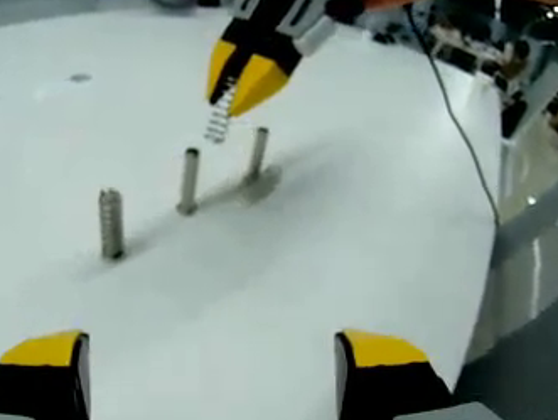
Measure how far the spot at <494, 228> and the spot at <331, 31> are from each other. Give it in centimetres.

32.6

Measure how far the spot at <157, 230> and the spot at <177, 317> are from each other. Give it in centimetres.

8.2

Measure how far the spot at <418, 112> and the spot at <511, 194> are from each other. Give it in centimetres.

56.5

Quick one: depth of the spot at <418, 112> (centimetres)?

68.3

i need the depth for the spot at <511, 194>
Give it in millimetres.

971

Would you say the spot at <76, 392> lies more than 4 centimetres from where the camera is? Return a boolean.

true

